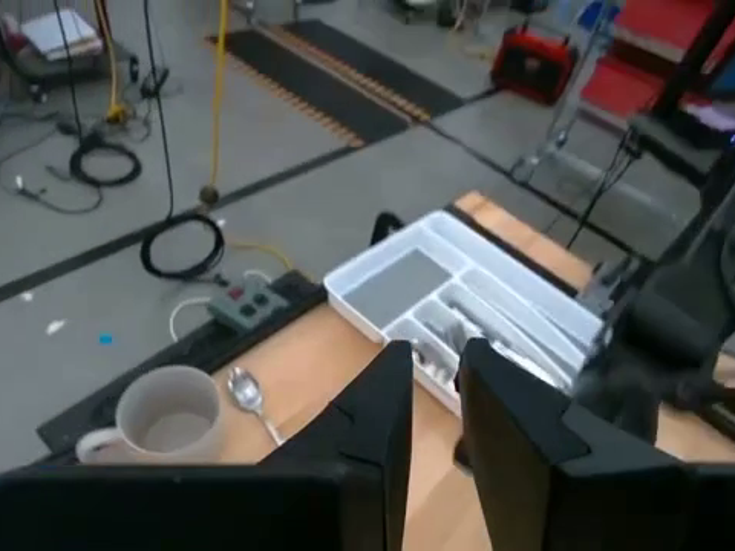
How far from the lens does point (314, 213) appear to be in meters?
2.28

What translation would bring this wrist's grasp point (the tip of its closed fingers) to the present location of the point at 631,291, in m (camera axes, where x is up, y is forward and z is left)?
(0.007, 0.277, -0.197)

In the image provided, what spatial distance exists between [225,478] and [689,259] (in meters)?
0.44

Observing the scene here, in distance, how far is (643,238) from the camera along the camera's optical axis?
258.5cm

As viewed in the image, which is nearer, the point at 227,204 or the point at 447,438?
the point at 447,438

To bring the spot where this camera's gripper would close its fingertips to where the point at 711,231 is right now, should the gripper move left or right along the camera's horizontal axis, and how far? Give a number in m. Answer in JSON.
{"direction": "right", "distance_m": 0.273}

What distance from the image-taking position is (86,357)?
1588 millimetres

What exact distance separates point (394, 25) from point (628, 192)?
250.2cm

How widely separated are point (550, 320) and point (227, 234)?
1.57 metres

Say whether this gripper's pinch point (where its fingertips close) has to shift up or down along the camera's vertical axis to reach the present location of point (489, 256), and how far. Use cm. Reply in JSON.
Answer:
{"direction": "up", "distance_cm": 5.4}

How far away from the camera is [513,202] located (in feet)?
8.64

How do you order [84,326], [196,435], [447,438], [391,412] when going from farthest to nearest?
[84,326], [447,438], [196,435], [391,412]

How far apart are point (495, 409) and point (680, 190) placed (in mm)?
3475

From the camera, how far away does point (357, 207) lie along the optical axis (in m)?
2.37

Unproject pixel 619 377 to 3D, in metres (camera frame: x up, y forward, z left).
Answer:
(-0.069, 0.328, -0.171)

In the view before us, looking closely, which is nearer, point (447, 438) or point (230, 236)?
point (447, 438)

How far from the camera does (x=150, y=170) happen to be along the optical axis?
230.4 cm

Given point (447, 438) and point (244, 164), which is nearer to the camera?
point (447, 438)

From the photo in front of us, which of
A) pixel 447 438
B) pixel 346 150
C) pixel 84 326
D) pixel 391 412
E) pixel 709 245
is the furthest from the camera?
pixel 346 150

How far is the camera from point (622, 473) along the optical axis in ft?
0.15

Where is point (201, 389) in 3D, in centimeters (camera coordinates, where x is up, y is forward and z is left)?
(-12.5, 55.0, 18.2)

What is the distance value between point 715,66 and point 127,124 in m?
2.47

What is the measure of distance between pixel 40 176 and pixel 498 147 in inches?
94.12

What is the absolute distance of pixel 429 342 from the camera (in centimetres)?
71.1

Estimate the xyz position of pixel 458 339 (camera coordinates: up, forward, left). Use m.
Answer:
(-0.095, 0.737, -0.137)

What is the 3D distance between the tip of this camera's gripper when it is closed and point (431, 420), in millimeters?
584

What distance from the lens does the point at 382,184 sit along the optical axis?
2.53 meters
